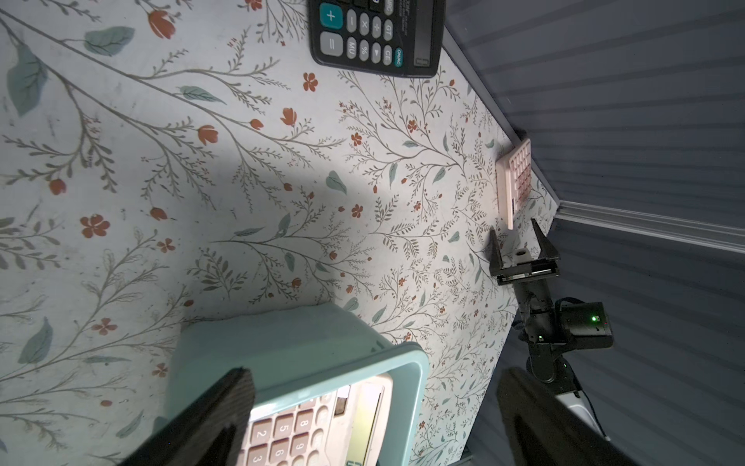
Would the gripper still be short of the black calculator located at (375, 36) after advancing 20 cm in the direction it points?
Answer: yes
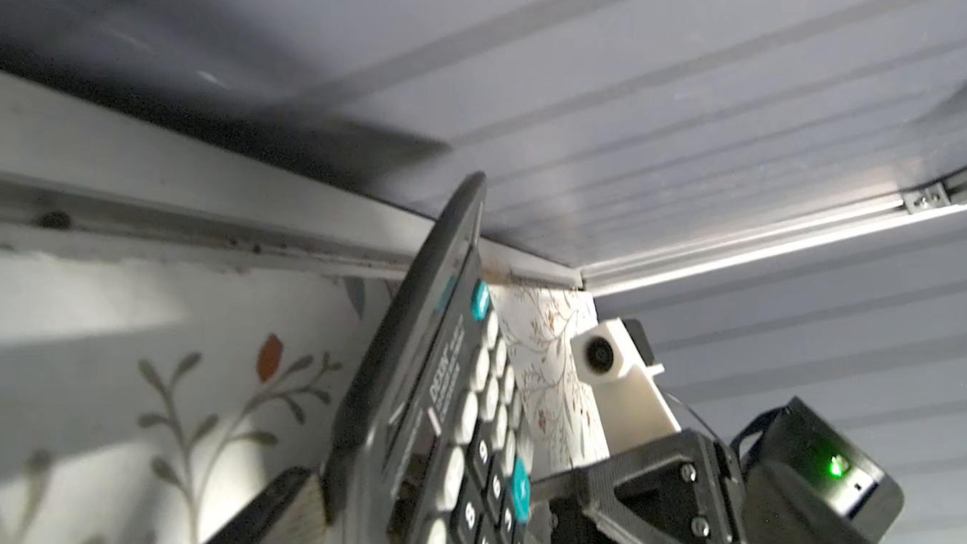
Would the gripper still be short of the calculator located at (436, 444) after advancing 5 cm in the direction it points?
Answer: no
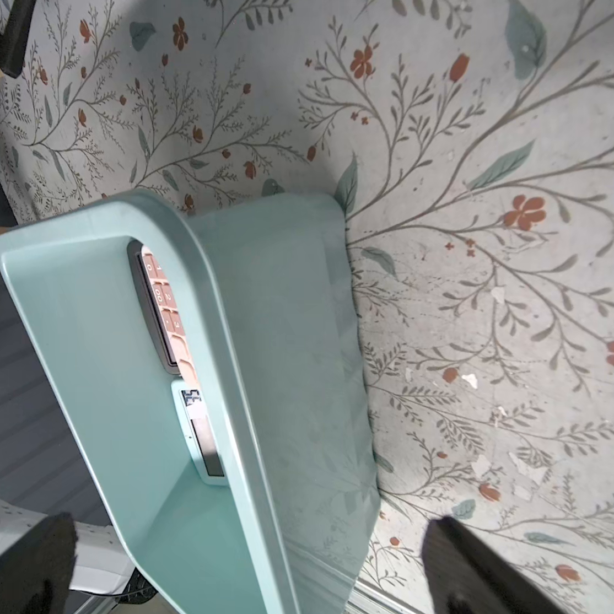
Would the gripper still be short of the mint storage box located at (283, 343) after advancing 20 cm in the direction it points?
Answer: no
